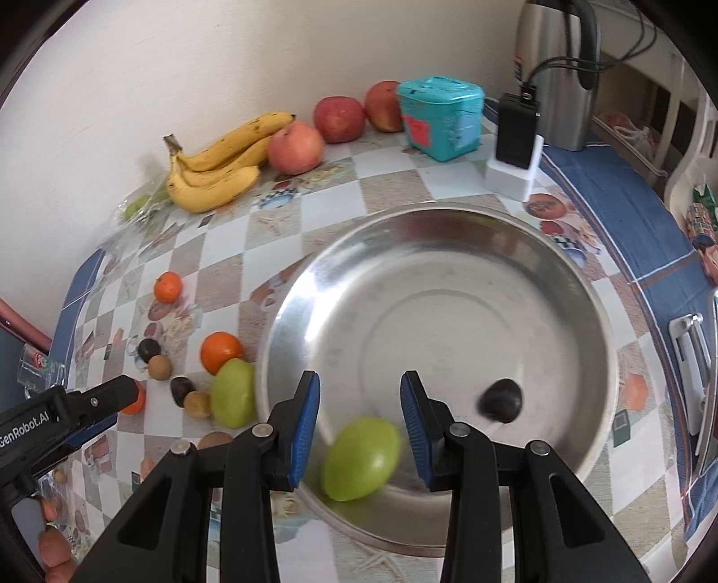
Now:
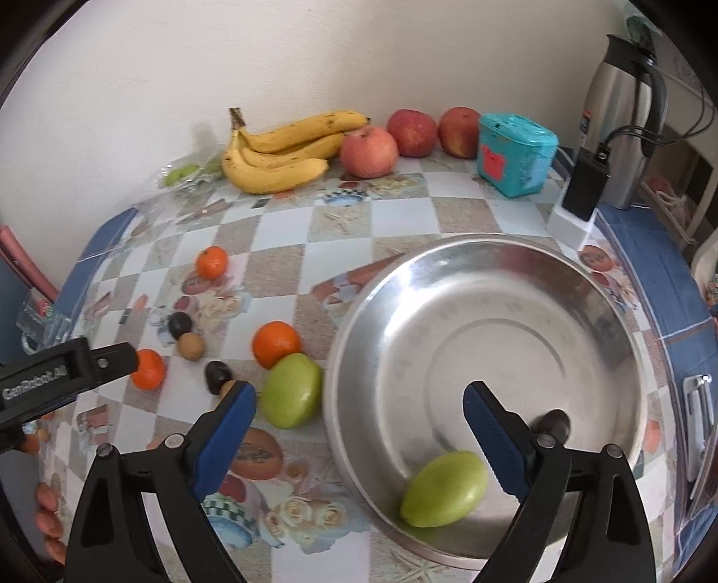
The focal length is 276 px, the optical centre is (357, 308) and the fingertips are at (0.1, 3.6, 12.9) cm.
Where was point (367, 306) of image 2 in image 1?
[289, 304]
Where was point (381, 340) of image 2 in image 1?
[308, 333]
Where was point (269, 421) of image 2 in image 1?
[223, 424]
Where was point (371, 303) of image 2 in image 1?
[293, 300]
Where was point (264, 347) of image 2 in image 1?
[209, 357]
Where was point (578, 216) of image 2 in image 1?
[515, 166]
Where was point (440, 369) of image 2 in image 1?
[373, 351]
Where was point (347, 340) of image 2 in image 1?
[272, 340]
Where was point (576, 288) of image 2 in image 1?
[517, 242]
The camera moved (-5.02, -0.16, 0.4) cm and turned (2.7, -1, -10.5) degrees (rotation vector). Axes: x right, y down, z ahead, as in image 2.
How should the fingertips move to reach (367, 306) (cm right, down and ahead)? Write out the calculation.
Match in image 1: (289, 304)
Lens distortion: small
Without the rotation = (289, 304) rotated by (-2.7, 1, 10.5) degrees = (295, 305)
Disparity in x = 295 − 367 = -72 px
Pixels from centre = 295 − 357 = -62 px
Depth = (focal length × move right − pixels from centre × move ahead) ÷ disparity = (276 × (-5.02) − (-62) × 0.4) ÷ (-72) = (-1385.52 − (-24.8)) ÷ (-72) = -1360.72 ÷ (-72) = 18.9 cm
Right of the camera = (x − centre x) × depth ÷ focal length = (367 − 357) × 18.9 ÷ 276 = 0.7 cm
Down from the camera = (y − centre y) × depth ÷ focal length = (306 − 308) × 18.9 ÷ 276 = -0.1 cm
From the fingertips = (right, down, depth) − fingertips = (0.7, -0.1, 18.9) − (0.1, 3.6, 12.9) = (0.6, -3.7, 6.0) cm
Between the fingers? no
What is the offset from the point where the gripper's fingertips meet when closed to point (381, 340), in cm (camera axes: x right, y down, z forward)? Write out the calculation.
Match in image 1: (308, 333)
Lens distortion: small
Without the rotation = (308, 333) rotated by (-2.7, 1, 10.5) degrees = (308, 337)
Disparity in x = 308 − 381 = -73 px
Pixels from centre = 308 − 357 = -49 px
Depth = (focal length × move right − pixels from centre × move ahead) ÷ disparity = (276 × (-5.02) − (-49) × 0.4) ÷ (-73) = (-1385.52 − (-19.6)) ÷ (-73) = -1365.92 ÷ (-73) = 18.7 cm
Right of the camera = (x − centre x) × depth ÷ focal length = (381 − 357) × 18.7 ÷ 276 = 1.6 cm
Down from the camera = (y − centre y) × depth ÷ focal length = (340 − 308) × 18.7 ÷ 276 = 2.2 cm
From the fingertips = (right, down, depth) − fingertips = (1.6, 2.2, 18.7) − (0.1, 3.6, 12.9) = (1.5, -1.4, 5.8) cm
Between the fingers? no
